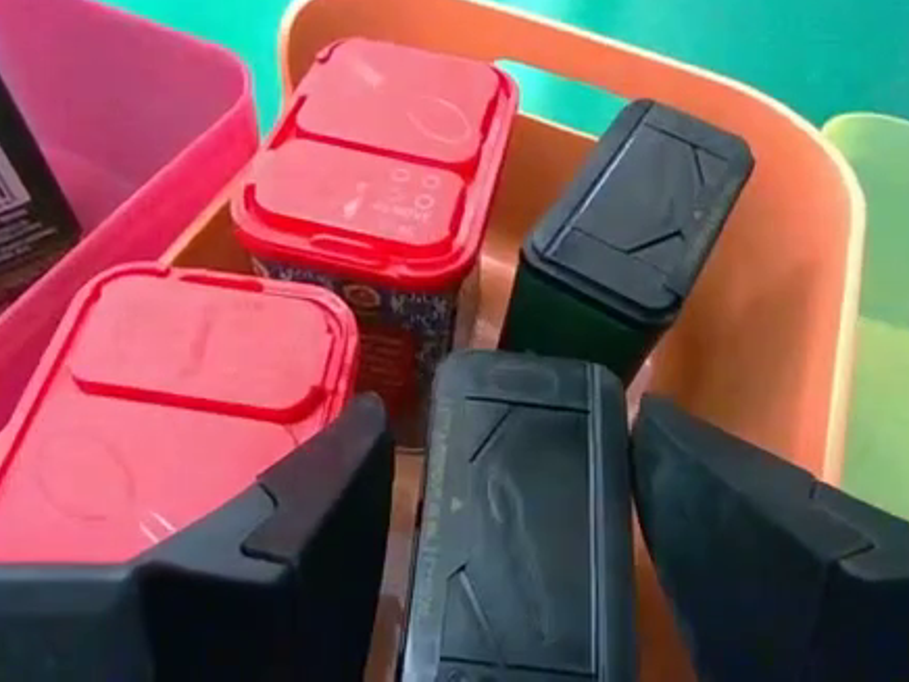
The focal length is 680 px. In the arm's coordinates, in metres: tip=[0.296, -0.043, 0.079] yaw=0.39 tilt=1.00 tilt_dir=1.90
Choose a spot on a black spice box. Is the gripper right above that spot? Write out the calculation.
Black spice box: pixel (513, 495)
Going straight down, the gripper lands at: (508, 430)
Error right in the picture ≈ -0.002 m
Error up in the picture ≈ -0.014 m
Picture right, in the arm's axes = (cos(yaw), sin(yaw)) = (cos(0.39), sin(0.39)) = (0.925, 0.380)
Picture up, in the arm's axes = (-sin(yaw), cos(yaw)) = (-0.380, 0.925)
Move = error right × picture right + error up × picture up = -0.002 × (0.925, 0.380) + (-0.014) × (-0.380, 0.925) = (0.003, -0.014) m
Goal = tip + move = (0.296, -0.043) + (0.003, -0.014) = (0.299, -0.057) m
Distance to move = √(0.003² + (-0.014)²) = 0.014 m
Lined up (within 0.02 m)? 0.014 < 0.02, so yes
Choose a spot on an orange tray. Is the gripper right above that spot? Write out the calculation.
Orange tray: pixel (816, 205)
Going straight down, the gripper lands at: (508, 430)
Error right in the picture ≈ 0.071 m
Error up in the picture ≈ 0.056 m
Picture right, in the arm's axes = (cos(yaw), sin(yaw)) = (cos(0.39), sin(0.39)) = (0.925, 0.380)
Picture up, in the arm's axes = (-sin(yaw), cos(yaw)) = (-0.380, 0.925)
Move = error right × picture right + error up × picture up = 0.071 × (0.925, 0.380) + 0.056 × (-0.380, 0.925) = (0.044, 0.079) m
Goal = tip + move = (0.296, -0.043) + (0.044, 0.079) = (0.340, 0.036) m
Distance to move = √(0.044² + 0.079²) = 0.090 m
Lined up (within 0.02 m)? 0.090 ≥ 0.02, so no
